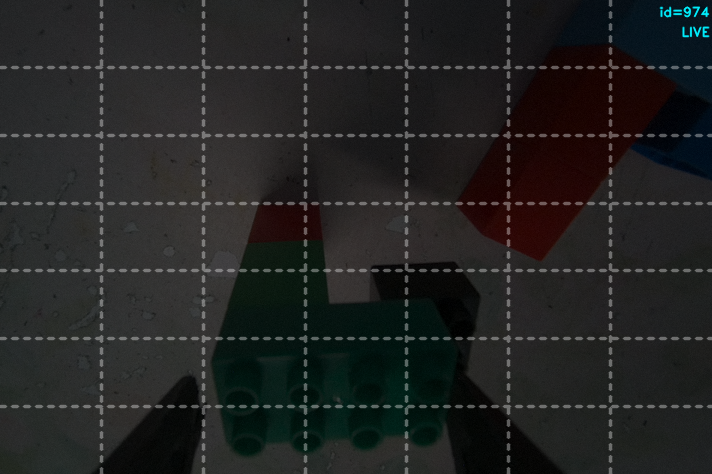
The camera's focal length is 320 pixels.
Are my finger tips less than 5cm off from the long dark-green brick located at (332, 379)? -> yes
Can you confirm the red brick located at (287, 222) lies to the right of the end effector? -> no
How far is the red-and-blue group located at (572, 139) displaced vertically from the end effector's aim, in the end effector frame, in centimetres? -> up by 5.2cm
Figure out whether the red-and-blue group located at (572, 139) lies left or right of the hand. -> right
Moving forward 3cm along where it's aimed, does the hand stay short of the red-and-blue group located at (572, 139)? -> yes
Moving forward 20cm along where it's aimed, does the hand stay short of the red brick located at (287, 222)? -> no
